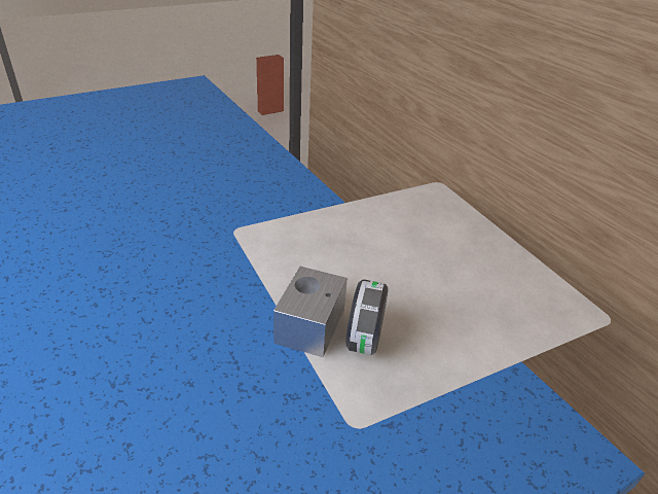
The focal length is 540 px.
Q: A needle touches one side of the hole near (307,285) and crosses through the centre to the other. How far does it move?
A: 3.1 cm
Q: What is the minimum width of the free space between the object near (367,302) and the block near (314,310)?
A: 1.8 cm
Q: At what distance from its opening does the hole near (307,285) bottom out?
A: 1.6 cm
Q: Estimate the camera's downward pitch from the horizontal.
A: 37 degrees
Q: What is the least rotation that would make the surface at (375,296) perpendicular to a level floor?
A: 78 degrees
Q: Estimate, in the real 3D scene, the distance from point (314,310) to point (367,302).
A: 6.5 cm
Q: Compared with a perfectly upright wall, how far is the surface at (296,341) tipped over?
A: 0 degrees
